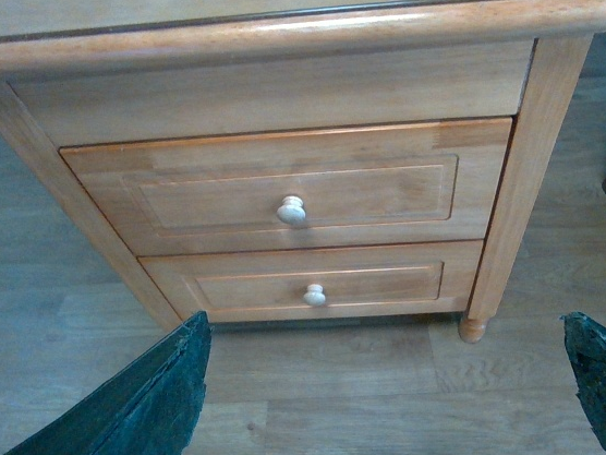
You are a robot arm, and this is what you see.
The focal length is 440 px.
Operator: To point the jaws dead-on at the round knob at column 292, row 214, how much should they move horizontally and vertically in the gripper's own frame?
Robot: left 5.4 centimetres, down 11.8 centimetres
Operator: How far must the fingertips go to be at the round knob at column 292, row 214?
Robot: ~29.9 centimetres
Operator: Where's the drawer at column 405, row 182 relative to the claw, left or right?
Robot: right
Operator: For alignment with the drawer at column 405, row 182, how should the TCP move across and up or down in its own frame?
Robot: right 4.7 centimetres, down 9.1 centimetres
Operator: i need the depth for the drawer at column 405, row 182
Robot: ~38.7 centimetres
